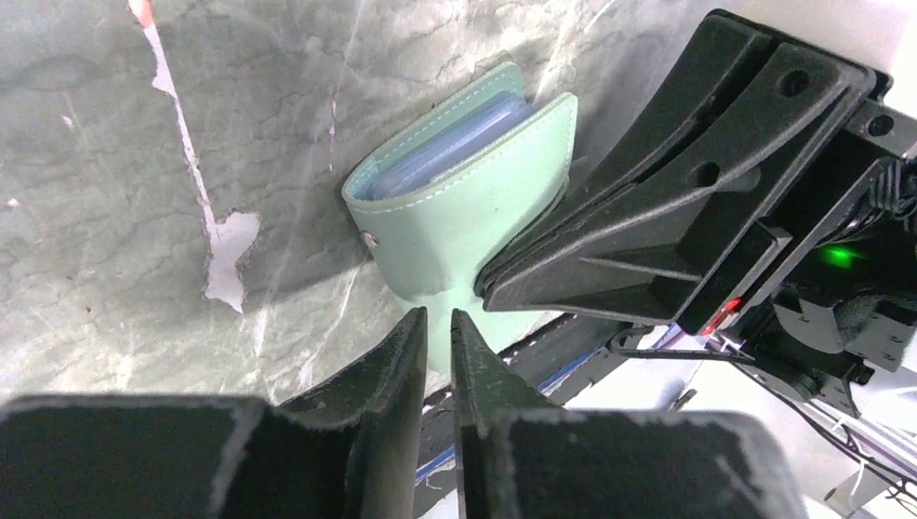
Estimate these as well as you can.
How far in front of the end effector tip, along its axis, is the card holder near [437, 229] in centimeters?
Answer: About 1.6 cm.
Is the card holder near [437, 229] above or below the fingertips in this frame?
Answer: Above.
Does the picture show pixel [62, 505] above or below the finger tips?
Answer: Below.
